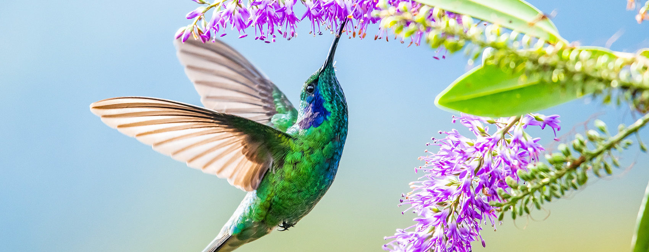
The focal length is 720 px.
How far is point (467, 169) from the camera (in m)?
0.307
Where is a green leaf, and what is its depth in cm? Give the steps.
Pixel: (509, 89)
Edges: (435, 100), (614, 56)
Size in the image = √((614 − 435)² + (100 − 56)²) = 184 px
True size ≈ 6.4 cm
Depth = focal length × true size ÷ size in the image = 720 × 6.4 ÷ 184 = 25.0 cm
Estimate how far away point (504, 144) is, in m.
0.302
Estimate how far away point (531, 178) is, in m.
0.238
